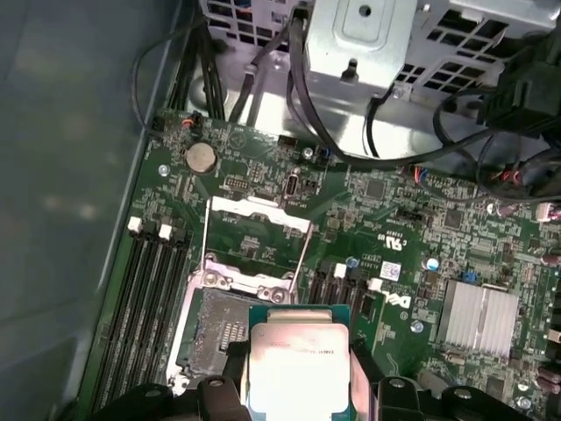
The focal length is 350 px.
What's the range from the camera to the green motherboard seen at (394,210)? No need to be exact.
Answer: That's 24 cm.
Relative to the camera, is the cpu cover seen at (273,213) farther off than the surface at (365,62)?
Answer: yes
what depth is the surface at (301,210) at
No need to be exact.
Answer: The camera is 24 cm from the surface at (301,210).
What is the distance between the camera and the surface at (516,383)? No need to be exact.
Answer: Roughly 23 cm.
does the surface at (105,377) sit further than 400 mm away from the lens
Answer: no
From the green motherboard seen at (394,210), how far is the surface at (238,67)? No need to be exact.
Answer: 16 cm
